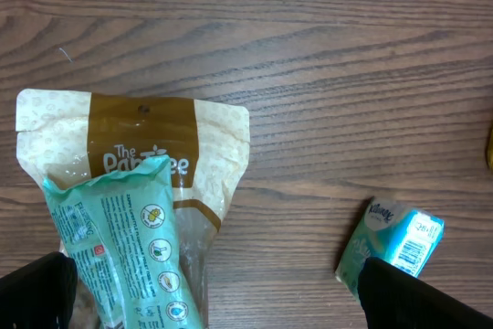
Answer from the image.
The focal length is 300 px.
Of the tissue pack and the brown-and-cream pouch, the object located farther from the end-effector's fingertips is the tissue pack.
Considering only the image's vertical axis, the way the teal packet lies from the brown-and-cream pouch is down.
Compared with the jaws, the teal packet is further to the left in the image.
